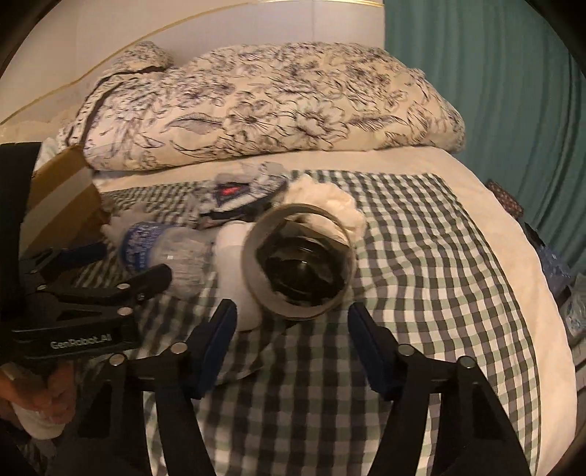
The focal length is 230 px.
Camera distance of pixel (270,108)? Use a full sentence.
Pixel (270,108) has a depth from the camera of 36.4 centimetres.
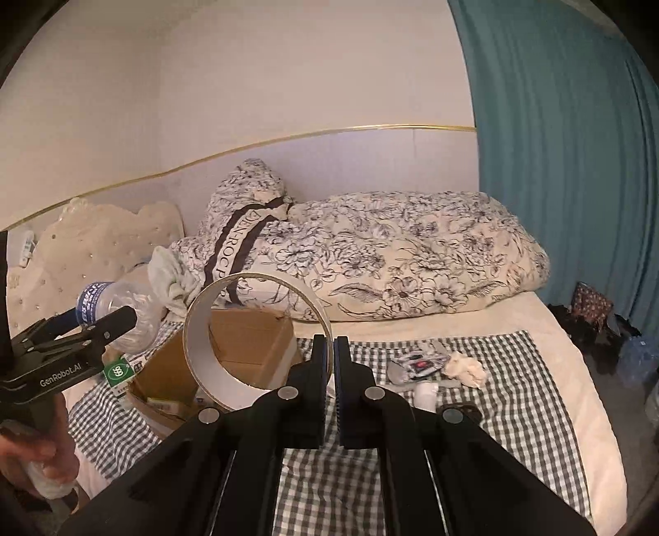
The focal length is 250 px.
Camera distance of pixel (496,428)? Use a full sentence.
Pixel (496,428) has a depth from the camera of 30.1 centimetres.
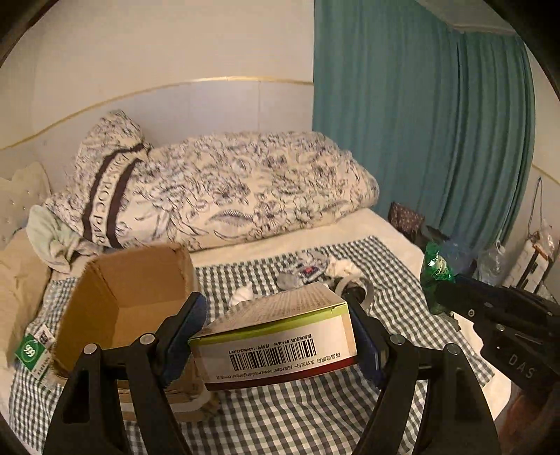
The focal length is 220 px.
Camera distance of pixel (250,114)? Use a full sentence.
Pixel (250,114) has a depth from the camera of 110.7 centimetres.
